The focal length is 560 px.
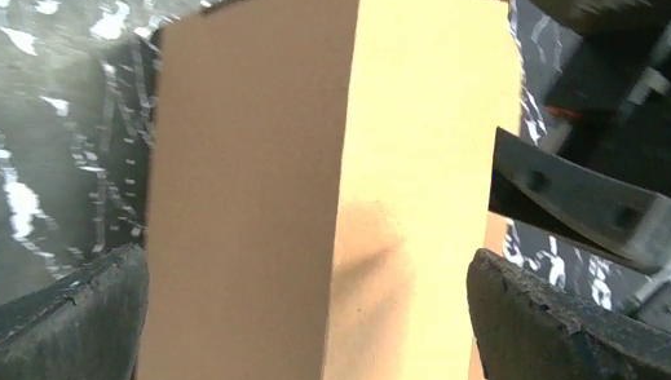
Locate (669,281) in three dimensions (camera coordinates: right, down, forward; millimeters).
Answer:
(376, 103, 641)

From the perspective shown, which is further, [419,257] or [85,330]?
[419,257]

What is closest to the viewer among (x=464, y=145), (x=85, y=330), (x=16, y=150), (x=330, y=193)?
(x=85, y=330)

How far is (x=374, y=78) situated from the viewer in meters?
0.149

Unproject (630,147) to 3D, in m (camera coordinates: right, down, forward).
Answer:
(0.106, -0.015, 0.205)

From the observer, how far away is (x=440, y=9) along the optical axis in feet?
0.525

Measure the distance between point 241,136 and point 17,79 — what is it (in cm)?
13.7

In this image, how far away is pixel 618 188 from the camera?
0.595ft

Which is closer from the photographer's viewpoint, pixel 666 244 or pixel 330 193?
pixel 330 193

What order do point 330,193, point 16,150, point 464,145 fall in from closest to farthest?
point 330,193 → point 464,145 → point 16,150

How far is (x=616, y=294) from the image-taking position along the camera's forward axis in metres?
0.600

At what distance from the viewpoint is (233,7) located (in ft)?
0.695

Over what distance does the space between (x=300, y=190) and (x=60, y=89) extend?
17.4 centimetres

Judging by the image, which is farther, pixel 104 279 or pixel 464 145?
pixel 464 145

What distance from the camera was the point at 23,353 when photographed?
0.270ft

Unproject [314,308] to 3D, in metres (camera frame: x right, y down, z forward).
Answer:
(-0.006, 0.032, 0.153)

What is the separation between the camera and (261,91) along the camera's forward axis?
0.611ft

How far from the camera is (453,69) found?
16.5 centimetres

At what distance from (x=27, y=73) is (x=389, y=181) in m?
0.202

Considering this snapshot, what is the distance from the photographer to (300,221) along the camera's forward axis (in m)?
0.161

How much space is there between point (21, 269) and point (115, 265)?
7.27 inches

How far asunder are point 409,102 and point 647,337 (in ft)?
0.292

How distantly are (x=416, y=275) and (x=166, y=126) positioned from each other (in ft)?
0.535
